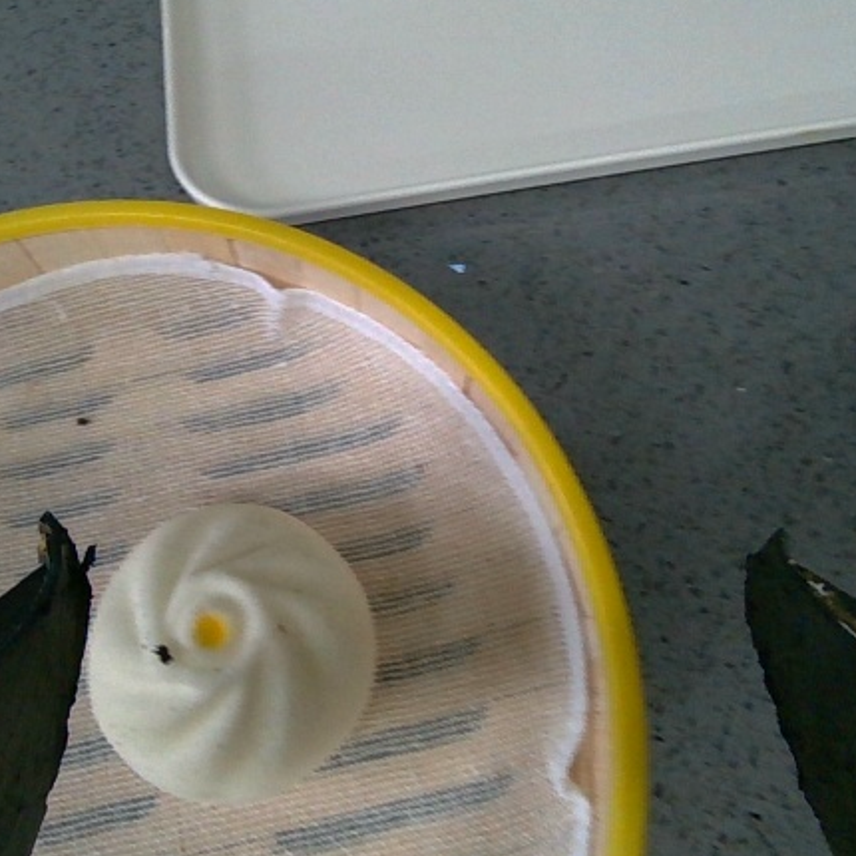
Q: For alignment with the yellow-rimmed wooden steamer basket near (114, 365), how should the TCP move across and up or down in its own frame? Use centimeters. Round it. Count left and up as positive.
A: 7, -2
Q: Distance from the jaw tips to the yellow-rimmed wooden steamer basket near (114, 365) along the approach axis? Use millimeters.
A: 106
